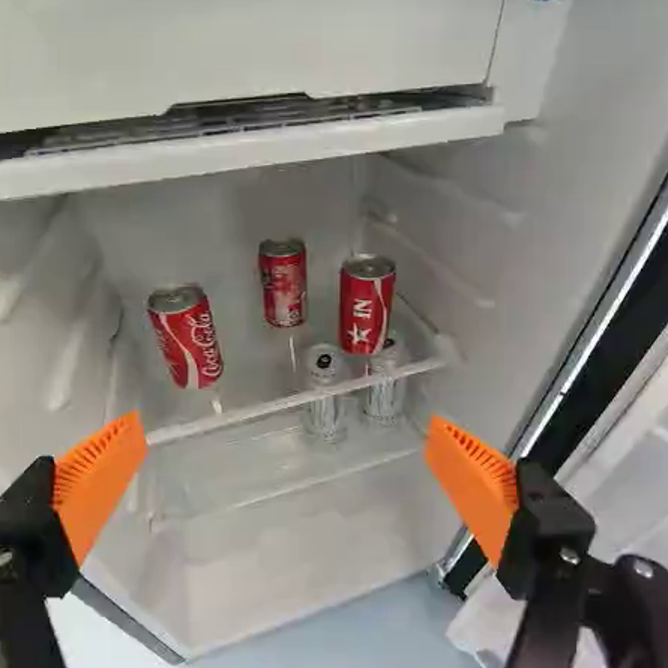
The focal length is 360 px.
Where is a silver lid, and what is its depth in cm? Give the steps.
Pixel: (368, 267)
Opposite edges: (343, 267), (394, 267)
Span in pixels = 394 - 343 = 51 px
True span ≈ 5.2 cm
Depth = focal length · true span / span in pixels = 360 · 5.2 / 51 = 36.7 cm
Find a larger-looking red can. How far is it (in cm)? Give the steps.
Pixel: (281, 257)
Opposite edges: (282, 240), (282, 326)
Span in pixels = 326 - 240 = 86 px
True span ≈ 10.6 cm
Depth = focal length · true span / span in pixels = 360 · 10.6 / 86 = 44.4 cm
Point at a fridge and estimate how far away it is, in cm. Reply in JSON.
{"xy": [41, 147], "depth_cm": 18.8}
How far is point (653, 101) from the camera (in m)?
0.193
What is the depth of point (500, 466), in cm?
13.8
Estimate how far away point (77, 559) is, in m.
0.121
